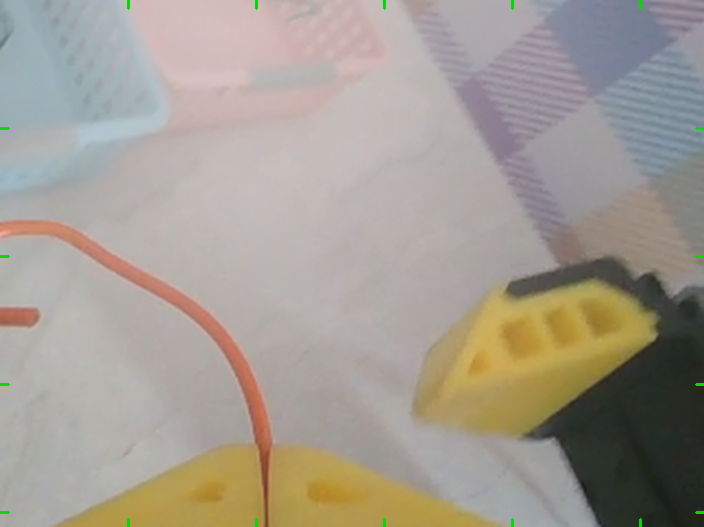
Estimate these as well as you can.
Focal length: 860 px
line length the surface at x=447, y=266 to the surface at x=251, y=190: 17.9 cm
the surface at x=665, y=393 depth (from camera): 25.0 cm
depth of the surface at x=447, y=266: 68.4 cm
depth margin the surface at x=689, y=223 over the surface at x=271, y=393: 23.7 cm
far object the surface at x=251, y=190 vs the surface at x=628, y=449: The surface at x=251, y=190
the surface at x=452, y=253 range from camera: 69.5 cm
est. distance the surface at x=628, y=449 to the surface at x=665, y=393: 2.1 cm
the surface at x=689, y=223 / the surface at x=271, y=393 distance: 42.9 cm
